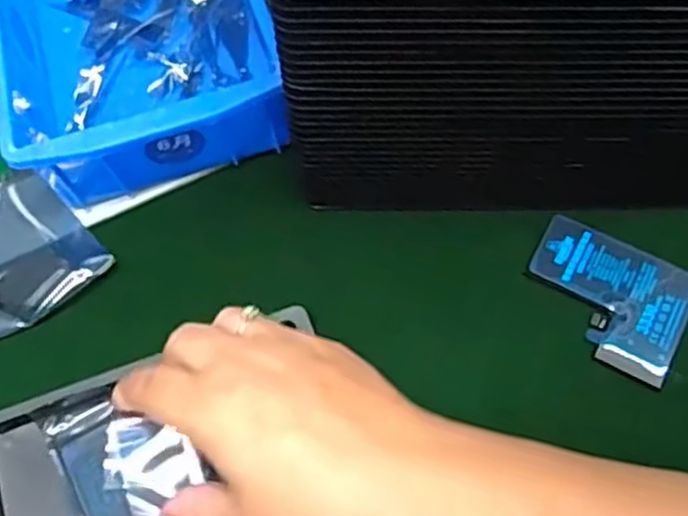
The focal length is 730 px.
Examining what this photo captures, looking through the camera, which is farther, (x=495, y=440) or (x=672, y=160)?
(x=672, y=160)

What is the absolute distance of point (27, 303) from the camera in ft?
1.169

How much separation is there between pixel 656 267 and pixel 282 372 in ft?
0.652

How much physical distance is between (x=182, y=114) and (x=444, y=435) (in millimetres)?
180

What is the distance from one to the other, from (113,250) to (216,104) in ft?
0.333

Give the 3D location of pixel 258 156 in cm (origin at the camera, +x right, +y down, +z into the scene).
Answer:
(-4.5, -5.3, 38.4)

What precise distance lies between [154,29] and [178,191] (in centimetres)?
10.1

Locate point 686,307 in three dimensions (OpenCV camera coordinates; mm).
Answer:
(160, 23, 340)

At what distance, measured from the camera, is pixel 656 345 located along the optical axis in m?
0.335

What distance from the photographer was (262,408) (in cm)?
24.7

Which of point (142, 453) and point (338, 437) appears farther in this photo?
point (142, 453)

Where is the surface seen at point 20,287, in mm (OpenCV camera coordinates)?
(-160, 15, 362)

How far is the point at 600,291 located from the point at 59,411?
25.6 cm

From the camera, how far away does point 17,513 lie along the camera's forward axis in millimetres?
322

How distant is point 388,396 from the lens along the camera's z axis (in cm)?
26.3

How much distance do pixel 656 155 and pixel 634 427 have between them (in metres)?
0.125

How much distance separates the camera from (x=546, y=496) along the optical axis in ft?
0.774

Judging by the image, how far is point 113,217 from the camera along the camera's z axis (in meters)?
0.380

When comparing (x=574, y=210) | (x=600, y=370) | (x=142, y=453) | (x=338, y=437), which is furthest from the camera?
(x=574, y=210)

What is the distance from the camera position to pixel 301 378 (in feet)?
0.851

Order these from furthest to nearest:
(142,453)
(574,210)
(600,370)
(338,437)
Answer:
(574,210), (600,370), (142,453), (338,437)

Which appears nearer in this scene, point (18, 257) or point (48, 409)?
point (48, 409)

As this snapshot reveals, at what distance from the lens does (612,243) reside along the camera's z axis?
0.358m
